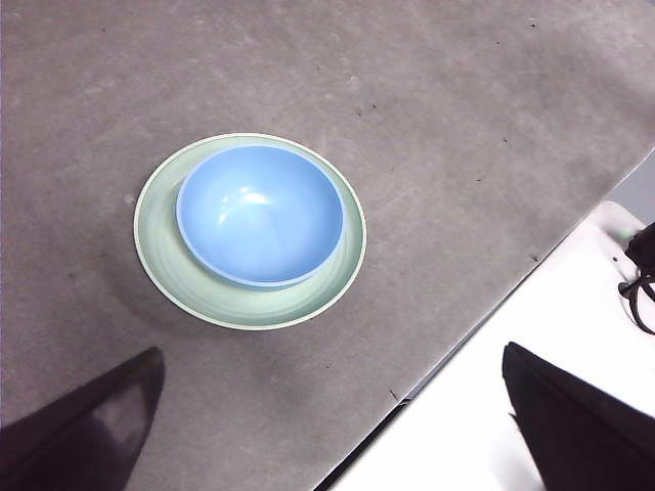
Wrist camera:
- Picture-wise, is the bowl at (260, 210) up or down from the green plate at (221, 302)?
- up
- is the green plate at (221, 302) more than 20 in across
- no
